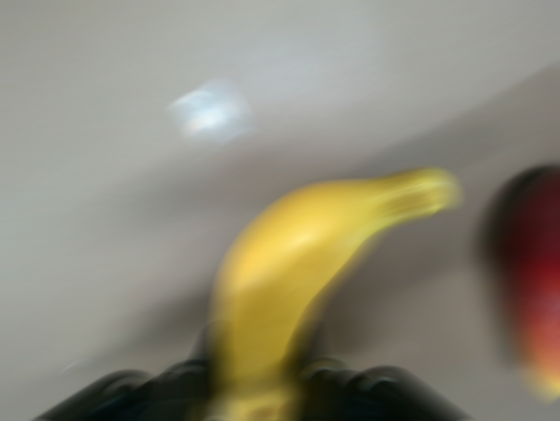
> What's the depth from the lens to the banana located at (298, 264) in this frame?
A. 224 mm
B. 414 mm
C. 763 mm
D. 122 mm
D
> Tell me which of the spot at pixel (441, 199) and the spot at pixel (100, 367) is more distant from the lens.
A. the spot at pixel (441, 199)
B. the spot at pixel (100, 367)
B
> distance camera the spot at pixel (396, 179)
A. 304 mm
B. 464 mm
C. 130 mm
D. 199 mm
C
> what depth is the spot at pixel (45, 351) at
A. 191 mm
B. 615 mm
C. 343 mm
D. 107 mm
A
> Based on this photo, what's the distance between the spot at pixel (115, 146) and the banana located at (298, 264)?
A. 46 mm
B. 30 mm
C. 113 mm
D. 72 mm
C
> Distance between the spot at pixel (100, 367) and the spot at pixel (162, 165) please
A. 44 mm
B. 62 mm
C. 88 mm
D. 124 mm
D
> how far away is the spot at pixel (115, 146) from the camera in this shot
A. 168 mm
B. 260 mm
A
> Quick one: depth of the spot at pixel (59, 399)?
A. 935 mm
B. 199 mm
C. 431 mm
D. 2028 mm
B
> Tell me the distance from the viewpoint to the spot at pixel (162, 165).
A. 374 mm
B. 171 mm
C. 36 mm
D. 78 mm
B
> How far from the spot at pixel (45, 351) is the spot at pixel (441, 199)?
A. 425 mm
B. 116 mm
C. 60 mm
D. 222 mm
D
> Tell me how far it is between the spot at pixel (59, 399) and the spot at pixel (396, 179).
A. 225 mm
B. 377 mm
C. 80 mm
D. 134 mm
A
